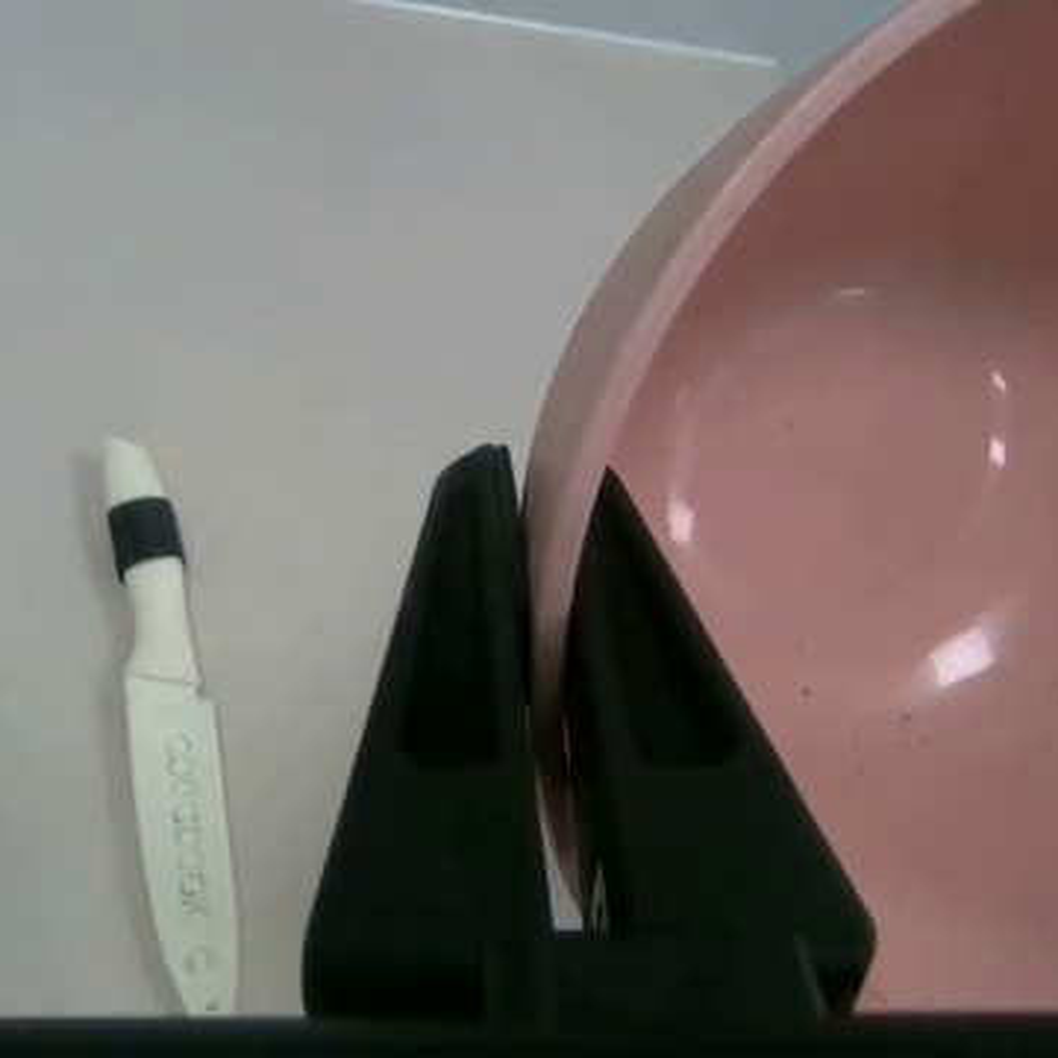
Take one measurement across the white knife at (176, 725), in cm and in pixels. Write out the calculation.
True size ≈ 2.6 cm
Edges: (127, 731), (215, 721)
Size in the image = √((215 - 127)² + (731 - 721)²) = 89 px
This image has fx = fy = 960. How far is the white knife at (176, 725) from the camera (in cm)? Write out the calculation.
Depth = focal length × true size / size in the image = 960 × 2.6 / 89 = 28.0 cm
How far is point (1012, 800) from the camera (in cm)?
15.1
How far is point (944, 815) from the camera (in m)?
0.15
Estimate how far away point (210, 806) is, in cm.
28.4
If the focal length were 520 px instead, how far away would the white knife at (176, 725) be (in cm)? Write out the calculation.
Depth = focal length × true size / size in the image = 520 × 2.6 / 89 = 15.2 cm
